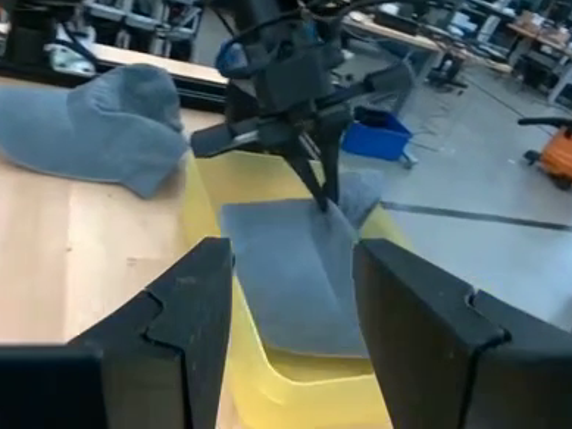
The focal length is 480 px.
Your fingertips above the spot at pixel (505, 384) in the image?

Yes.

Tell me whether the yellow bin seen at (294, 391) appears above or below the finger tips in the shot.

The yellow bin seen at (294, 391) appears below the finger tips in the shot.

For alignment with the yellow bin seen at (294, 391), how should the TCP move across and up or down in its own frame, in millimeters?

Move the gripper 17 mm right and 162 mm down.

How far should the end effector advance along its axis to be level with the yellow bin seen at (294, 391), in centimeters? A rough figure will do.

Estimated 12 cm.

